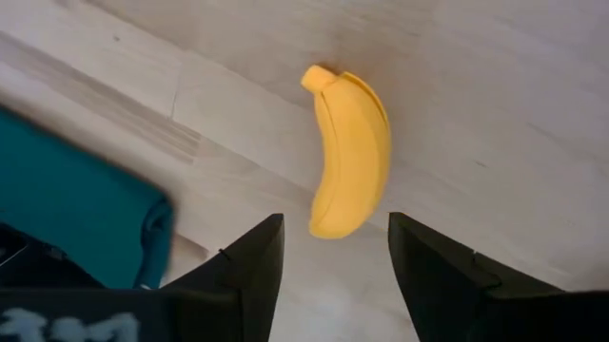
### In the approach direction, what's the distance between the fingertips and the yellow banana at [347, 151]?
0.047 m

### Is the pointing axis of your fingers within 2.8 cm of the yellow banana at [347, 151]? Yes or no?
yes

